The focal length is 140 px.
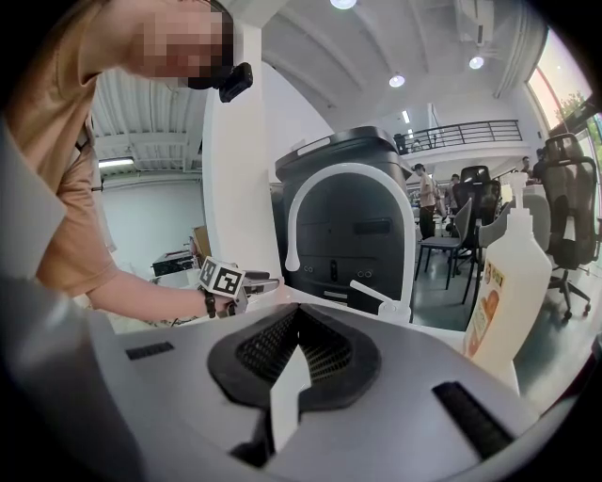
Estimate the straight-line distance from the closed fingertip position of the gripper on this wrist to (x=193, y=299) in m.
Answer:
0.28

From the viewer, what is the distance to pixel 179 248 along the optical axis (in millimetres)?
2889

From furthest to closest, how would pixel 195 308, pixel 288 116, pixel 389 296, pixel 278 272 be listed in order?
pixel 288 116 > pixel 278 272 > pixel 389 296 > pixel 195 308

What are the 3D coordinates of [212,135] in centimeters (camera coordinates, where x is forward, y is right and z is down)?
(40.1, -31.9, -36.5)

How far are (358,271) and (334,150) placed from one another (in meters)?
0.42

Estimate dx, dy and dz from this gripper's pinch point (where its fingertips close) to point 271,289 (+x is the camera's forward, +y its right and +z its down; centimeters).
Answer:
(27.1, -7.4, 9.5)

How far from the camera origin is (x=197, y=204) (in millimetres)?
3174

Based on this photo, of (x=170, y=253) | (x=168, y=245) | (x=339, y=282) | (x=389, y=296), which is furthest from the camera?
(x=168, y=245)

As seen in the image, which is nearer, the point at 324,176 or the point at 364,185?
the point at 324,176

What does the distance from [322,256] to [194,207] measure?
3899 mm

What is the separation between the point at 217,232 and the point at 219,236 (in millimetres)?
14

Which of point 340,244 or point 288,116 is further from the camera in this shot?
point 288,116

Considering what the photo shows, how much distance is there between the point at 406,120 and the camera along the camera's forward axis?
3251mm

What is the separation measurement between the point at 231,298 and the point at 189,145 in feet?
9.58

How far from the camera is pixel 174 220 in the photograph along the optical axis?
281.7 centimetres

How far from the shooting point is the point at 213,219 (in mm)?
447

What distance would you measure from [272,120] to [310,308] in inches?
90.19

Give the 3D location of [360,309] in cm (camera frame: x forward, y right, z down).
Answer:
(48.1, 22.7, 27.6)

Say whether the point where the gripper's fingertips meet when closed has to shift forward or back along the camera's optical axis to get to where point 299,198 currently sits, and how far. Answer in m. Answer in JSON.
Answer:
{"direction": "forward", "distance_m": 0.140}

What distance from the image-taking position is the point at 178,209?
287.3 centimetres

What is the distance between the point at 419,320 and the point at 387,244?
91.7cm

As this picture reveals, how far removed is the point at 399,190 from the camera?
0.539ft

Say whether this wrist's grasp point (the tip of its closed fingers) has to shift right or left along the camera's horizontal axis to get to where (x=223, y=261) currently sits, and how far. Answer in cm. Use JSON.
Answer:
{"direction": "left", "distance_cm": 25.9}

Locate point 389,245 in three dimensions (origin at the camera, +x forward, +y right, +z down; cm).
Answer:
(41.6, 28.8, 2.9)

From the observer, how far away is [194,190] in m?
3.11

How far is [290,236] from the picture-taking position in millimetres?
269

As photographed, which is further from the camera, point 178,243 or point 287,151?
point 178,243
